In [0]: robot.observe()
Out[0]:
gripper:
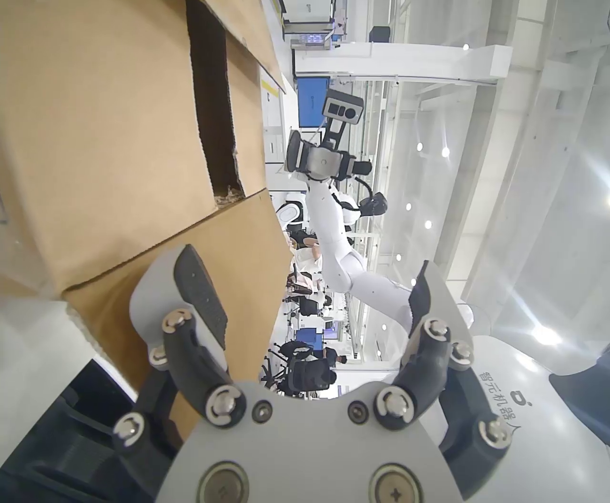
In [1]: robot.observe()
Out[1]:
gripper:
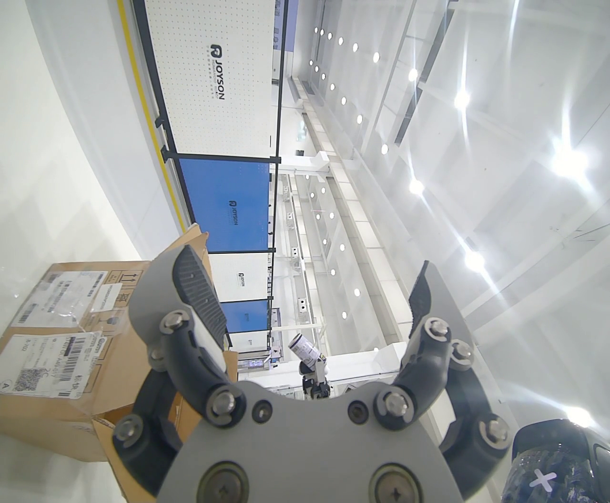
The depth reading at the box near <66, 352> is 10 inches.
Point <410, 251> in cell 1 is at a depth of 225 inches.
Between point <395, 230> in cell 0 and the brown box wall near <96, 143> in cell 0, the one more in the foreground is the brown box wall near <96, 143> in cell 0.
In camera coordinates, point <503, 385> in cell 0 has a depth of 11 inches.
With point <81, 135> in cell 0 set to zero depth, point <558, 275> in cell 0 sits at 137 inches.
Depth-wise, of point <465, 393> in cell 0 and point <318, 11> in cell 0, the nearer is point <465, 393> in cell 0.
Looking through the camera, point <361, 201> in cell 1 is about 285 inches away.
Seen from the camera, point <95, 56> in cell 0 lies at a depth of 3 inches.
